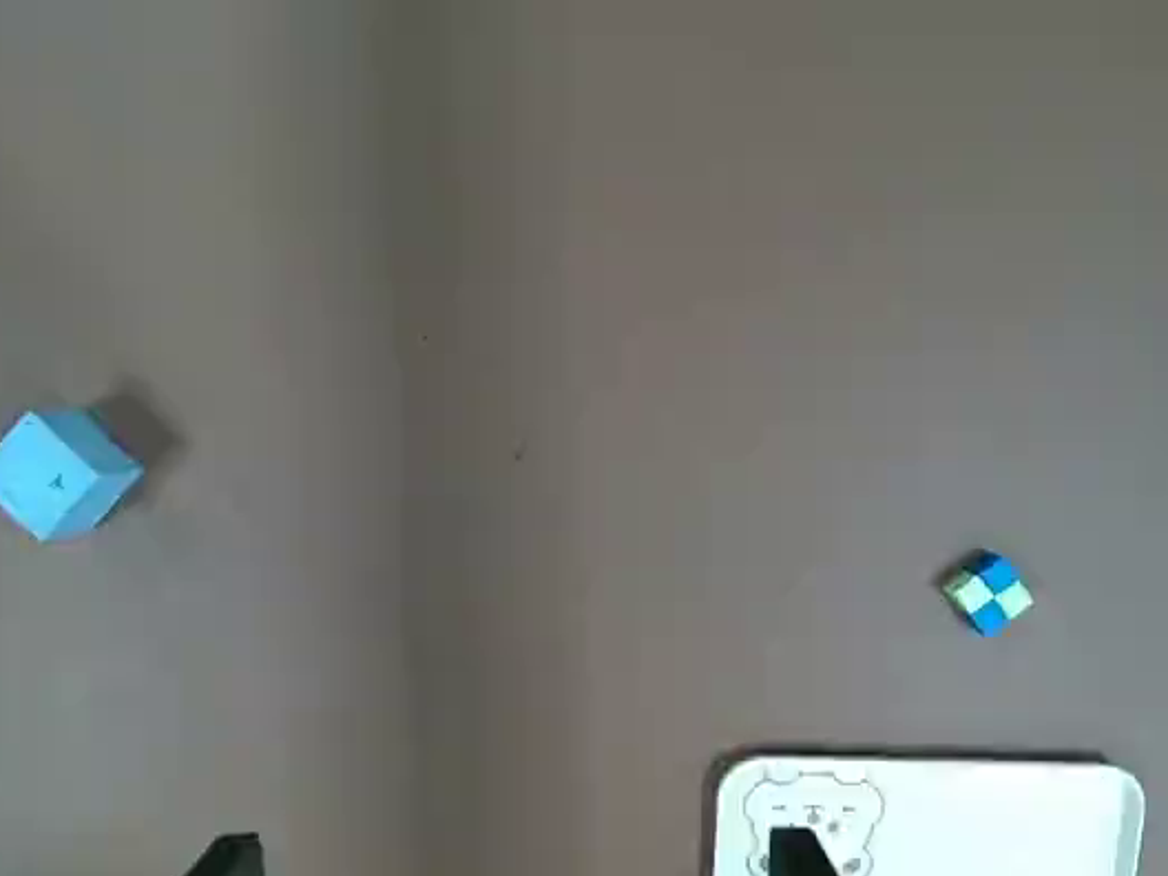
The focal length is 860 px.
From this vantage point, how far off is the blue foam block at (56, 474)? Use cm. 53.8
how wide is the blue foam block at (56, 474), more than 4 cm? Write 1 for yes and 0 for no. 1
